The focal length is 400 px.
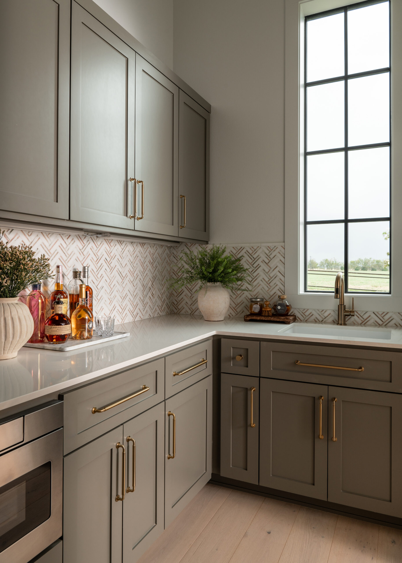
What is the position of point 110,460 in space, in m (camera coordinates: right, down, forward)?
(-0.31, 0.61, 1.34)

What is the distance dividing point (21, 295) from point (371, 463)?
66.9 inches

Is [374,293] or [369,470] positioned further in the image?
[374,293]

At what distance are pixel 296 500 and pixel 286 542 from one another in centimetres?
31

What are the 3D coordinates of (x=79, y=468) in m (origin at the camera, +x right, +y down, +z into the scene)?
(-0.37, 0.56, 1.20)

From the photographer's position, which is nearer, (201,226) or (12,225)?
(12,225)

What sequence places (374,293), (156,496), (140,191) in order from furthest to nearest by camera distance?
(374,293)
(140,191)
(156,496)

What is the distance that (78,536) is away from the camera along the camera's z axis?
3.90 feet

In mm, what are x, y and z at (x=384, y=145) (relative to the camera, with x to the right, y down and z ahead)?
(1125, -834, 2422)

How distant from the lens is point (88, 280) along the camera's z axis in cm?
210

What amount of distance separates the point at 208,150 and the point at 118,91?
3.40 ft

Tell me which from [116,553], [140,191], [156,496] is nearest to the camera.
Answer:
[116,553]

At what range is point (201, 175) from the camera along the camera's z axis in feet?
8.75

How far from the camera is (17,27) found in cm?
134

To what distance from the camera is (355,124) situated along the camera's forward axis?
2529 millimetres

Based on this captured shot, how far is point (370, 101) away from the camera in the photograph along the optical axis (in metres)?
2.49

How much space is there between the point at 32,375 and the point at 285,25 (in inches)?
103

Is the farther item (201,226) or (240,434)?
(201,226)

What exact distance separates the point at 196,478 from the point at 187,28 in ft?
9.81

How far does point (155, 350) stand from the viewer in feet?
5.10

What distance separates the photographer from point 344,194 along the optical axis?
2557 mm

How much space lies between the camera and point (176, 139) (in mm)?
2340

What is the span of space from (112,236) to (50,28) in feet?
3.17
